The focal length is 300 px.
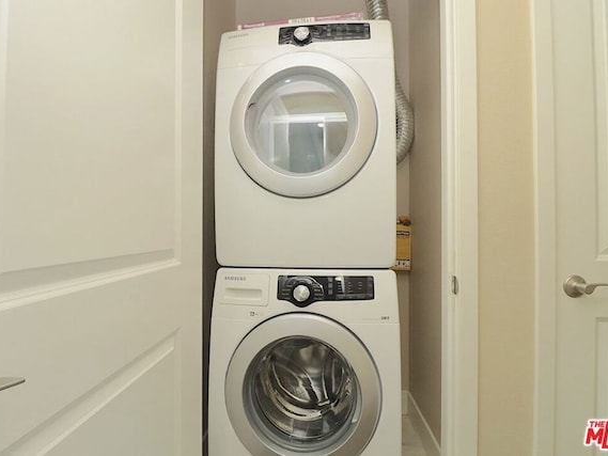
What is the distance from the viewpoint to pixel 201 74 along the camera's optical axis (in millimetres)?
864

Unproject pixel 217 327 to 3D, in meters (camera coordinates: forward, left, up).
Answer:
(0.97, 0.29, -0.33)

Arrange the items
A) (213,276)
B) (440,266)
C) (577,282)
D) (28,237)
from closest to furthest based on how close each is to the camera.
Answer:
(28,237) → (577,282) → (440,266) → (213,276)

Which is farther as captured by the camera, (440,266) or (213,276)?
(213,276)

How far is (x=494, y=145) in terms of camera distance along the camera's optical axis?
893mm

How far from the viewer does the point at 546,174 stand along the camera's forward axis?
34.5 inches

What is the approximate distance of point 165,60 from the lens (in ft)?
2.28

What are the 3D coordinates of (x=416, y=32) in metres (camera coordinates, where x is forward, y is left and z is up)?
(1.46, -0.54, 0.95)

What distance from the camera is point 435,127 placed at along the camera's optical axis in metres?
1.16

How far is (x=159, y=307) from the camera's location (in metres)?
0.67

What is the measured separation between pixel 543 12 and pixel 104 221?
125 centimetres

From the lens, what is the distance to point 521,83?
891 mm

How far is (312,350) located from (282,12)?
173 cm

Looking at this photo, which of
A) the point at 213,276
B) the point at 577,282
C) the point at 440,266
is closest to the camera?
the point at 577,282

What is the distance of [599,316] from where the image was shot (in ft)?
2.89

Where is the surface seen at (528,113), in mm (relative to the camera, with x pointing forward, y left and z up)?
(893, -654, 335)

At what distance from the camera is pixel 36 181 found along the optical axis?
1.32ft

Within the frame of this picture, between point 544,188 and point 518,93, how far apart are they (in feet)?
0.94

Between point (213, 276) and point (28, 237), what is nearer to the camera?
point (28, 237)

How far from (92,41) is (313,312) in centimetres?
84

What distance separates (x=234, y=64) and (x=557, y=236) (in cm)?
116

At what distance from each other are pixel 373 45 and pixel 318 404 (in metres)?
1.26

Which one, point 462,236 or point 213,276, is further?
point 213,276
